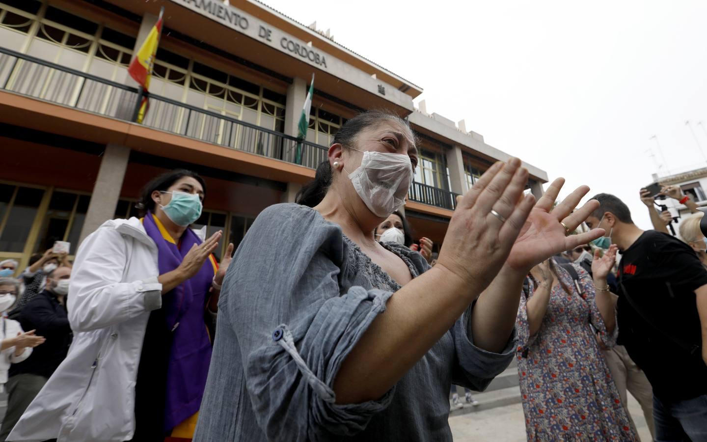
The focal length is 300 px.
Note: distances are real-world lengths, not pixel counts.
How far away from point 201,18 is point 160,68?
1872 mm

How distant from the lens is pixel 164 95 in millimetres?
8133

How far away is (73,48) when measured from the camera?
736 centimetres

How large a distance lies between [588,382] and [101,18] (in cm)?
1186

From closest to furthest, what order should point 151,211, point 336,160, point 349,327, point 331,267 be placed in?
point 349,327 → point 331,267 → point 336,160 → point 151,211

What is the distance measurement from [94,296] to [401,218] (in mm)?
3086

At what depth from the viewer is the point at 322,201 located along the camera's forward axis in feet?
4.40

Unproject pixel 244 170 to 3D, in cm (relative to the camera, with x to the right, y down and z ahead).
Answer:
(-293, -136, 793)

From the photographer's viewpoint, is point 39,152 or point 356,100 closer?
point 39,152

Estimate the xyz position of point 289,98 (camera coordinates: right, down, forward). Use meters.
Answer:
(-2.07, -3.95, 9.56)

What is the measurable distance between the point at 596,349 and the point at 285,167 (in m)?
7.33

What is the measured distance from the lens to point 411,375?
902mm

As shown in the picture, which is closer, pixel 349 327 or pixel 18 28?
pixel 349 327

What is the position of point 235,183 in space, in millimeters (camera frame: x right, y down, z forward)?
(-3311, -1053, 8289)

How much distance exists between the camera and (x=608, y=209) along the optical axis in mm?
2562

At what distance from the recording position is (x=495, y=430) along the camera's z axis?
3707 millimetres

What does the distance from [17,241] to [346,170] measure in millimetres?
9450

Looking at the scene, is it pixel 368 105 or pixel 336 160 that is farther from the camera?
pixel 368 105

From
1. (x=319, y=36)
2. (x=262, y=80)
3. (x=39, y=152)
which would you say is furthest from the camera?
(x=319, y=36)

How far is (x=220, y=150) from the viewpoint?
288 inches

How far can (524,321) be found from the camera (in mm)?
2332

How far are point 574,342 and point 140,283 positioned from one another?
2992 millimetres

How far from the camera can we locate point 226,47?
8.58 meters
